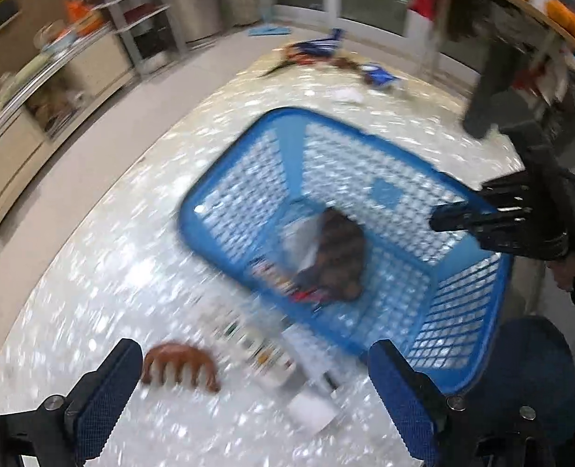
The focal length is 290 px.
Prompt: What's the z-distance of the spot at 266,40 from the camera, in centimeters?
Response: 149.6 centimeters

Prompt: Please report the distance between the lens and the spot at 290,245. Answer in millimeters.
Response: 322 millimeters

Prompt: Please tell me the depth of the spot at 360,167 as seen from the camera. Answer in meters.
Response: 0.282 meters

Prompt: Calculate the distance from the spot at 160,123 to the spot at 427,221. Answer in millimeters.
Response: 1238 millimeters

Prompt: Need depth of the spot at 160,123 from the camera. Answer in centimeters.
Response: 116.1 centimeters

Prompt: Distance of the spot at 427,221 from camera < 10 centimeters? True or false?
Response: false

